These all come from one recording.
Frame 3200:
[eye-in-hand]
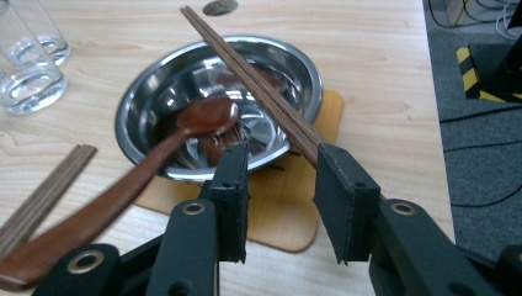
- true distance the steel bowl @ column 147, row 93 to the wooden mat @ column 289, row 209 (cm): 13.2
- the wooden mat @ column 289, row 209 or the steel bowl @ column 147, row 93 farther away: steel bowl
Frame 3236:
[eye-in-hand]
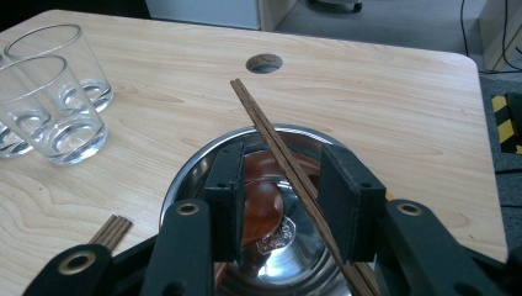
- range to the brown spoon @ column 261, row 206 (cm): 19.6
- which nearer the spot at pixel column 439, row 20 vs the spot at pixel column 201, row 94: spot at pixel column 201, row 94
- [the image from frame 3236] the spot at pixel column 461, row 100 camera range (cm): 27.9
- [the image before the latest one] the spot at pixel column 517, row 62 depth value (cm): 99.8
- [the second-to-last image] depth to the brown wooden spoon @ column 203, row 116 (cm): 20.2
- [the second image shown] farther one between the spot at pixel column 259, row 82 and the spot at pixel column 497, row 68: spot at pixel column 497, row 68
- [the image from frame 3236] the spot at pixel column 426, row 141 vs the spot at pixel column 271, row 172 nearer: spot at pixel column 271, row 172
